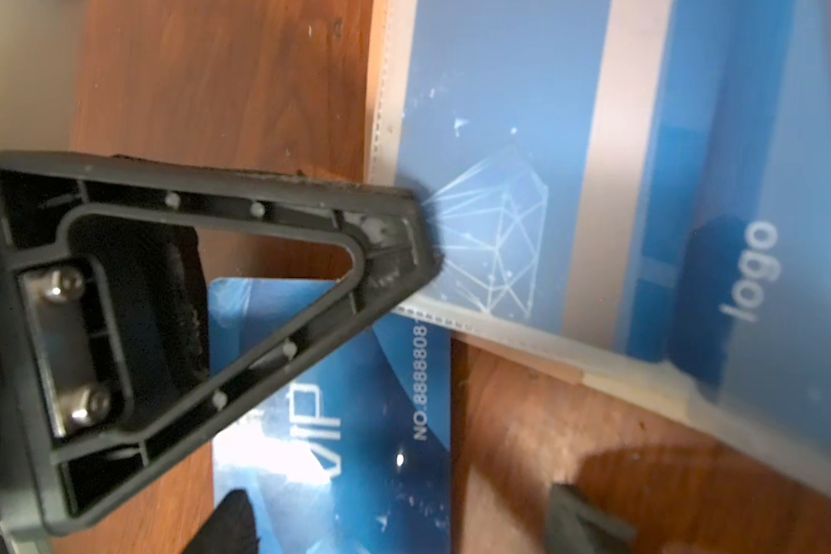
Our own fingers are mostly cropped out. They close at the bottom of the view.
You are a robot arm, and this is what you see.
* **Up/down to aim the fingers at the sleeves at x=524, y=33 (camera frame):** Up.
* **finger-to-loose blue credit card at x=364, y=489 gap:** 0.8 inches.
* **the sleeves at x=524, y=33 depth (from camera):** 3.5 inches.
* **the sleeves at x=524, y=33 offset from gripper (L/R):** Right 0.8 inches.
